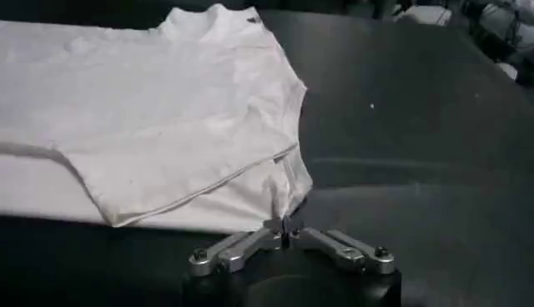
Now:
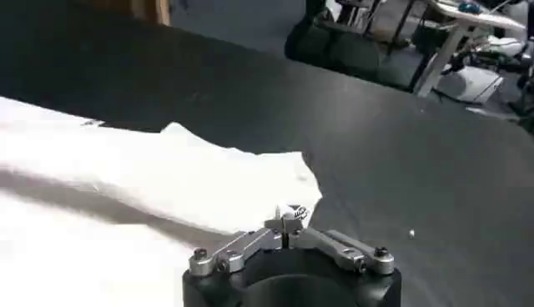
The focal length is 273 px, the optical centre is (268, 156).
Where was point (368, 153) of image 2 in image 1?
[327, 63]
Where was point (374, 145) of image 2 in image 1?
[331, 57]
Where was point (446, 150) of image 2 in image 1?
[392, 52]
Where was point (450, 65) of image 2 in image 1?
[399, 5]
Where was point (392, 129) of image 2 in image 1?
[345, 45]
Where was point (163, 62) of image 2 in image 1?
[133, 26]
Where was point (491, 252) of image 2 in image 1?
[431, 110]
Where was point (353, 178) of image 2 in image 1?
[317, 81]
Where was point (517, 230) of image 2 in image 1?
[450, 94]
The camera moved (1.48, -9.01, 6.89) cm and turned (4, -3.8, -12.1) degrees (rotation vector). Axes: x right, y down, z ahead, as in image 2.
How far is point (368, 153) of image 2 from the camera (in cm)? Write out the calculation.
In image 1: (327, 63)
Lens distortion: small
Without the rotation = (327, 63) rotated by (-4, 3.8, 12.1) degrees = (361, 98)
Disparity in y = 98 − 153 = -55 px
Pixels from centre = 98 − 156 = -58 px
Depth = (focal length × move down − pixels from centre × move ahead) ÷ disparity = (273 × (-9.01) − (-58) × 6.89) ÷ (-55) = (-2459.73 − (-399.62)) ÷ (-55) = -2060.11 ÷ (-55) = 37.5 cm
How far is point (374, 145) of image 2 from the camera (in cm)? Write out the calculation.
In image 1: (331, 57)
Lens distortion: small
Without the rotation = (331, 57) rotated by (-4, 3.8, 12.1) degrees = (366, 93)
Disparity in y = 93 − 145 = -52 px
Pixels from centre = 93 − 156 = -63 px
Depth = (focal length × move down − pixels from centre × move ahead) ÷ disparity = (273 × (-9.01) − (-63) × 6.89) ÷ (-52) = (-2459.73 − (-434.07)) ÷ (-52) = -2025.66 ÷ (-52) = 39.0 cm
